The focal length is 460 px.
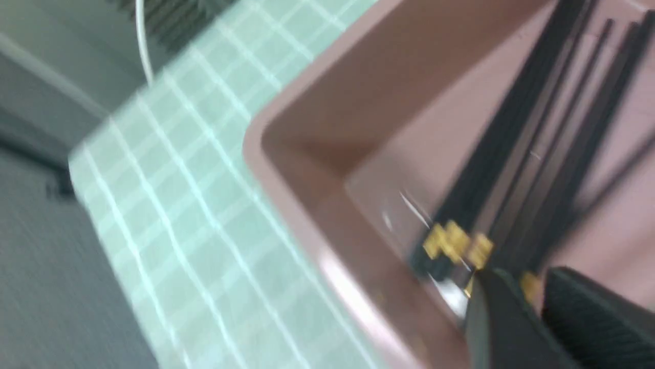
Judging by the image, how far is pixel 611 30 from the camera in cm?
31.2

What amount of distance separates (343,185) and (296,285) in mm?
84

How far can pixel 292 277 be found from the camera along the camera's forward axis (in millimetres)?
348

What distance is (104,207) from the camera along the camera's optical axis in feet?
1.52

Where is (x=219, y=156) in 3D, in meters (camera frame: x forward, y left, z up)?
(0.424, 0.100, 0.029)

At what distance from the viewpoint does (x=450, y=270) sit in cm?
30.2

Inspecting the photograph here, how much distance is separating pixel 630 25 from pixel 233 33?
0.34 m

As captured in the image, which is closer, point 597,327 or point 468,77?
point 597,327

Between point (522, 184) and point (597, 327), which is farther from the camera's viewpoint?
point (522, 184)

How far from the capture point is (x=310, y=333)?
1.074 feet

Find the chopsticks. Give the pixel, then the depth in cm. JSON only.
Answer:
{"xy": [511, 132], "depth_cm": 31.5}

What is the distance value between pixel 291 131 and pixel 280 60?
0.519 ft

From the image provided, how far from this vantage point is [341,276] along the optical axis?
0.763 ft

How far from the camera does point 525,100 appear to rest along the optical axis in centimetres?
31.9

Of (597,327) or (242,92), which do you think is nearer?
(597,327)

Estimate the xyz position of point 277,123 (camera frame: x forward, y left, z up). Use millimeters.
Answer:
(288, 32, 40)

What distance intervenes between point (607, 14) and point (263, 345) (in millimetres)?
332

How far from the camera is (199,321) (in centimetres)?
36.8
